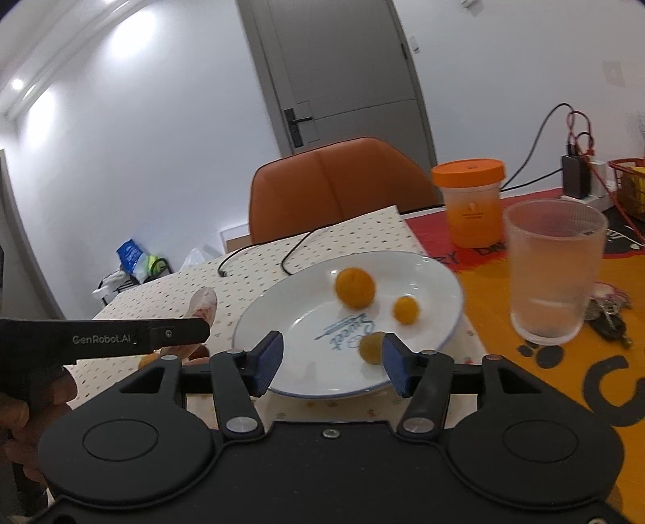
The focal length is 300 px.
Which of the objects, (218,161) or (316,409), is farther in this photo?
(218,161)

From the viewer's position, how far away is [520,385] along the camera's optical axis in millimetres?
69

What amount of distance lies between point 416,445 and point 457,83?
147.6cm

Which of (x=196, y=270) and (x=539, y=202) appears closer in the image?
(x=539, y=202)

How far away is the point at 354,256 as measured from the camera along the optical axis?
341 millimetres

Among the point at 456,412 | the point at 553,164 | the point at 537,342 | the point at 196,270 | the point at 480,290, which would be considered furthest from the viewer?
the point at 553,164

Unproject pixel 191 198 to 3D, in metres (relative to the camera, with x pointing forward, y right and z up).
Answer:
(1.699, -0.869, 0.422)

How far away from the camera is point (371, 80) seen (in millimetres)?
1439

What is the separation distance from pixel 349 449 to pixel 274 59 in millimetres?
1810

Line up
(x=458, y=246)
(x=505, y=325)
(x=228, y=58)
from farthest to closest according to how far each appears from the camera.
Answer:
1. (x=228, y=58)
2. (x=458, y=246)
3. (x=505, y=325)

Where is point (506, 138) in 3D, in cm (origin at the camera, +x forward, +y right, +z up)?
(96.3, 69.0, 50.6)

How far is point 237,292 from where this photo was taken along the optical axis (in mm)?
424

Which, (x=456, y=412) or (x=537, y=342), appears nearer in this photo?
(x=456, y=412)

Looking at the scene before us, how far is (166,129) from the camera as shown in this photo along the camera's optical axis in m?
1.505

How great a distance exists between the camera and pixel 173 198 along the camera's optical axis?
1689 millimetres

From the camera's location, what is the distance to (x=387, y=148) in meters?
0.725

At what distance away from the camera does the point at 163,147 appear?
61.09 inches

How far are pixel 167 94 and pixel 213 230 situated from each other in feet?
3.094

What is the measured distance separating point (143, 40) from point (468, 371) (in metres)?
2.260

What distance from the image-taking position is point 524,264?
0.583 ft

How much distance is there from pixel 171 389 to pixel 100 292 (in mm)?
2260

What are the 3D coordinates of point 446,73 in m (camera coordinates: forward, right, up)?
(1.134, 0.545, 0.909)

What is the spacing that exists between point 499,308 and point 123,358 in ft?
1.520
